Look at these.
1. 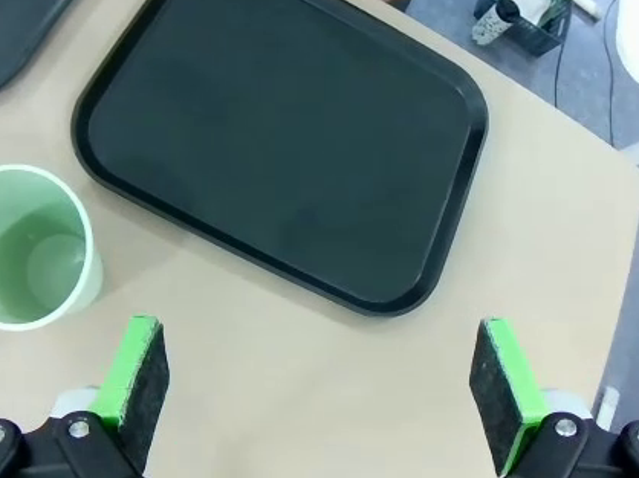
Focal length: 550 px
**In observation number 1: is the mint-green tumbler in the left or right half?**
left

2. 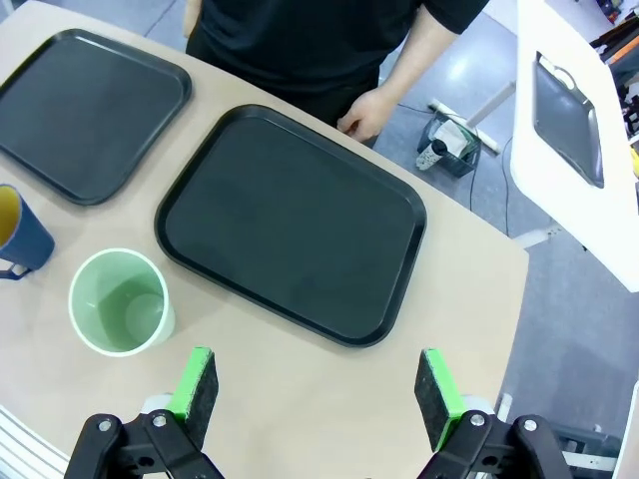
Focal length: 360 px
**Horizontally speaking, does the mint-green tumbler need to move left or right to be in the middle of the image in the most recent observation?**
right

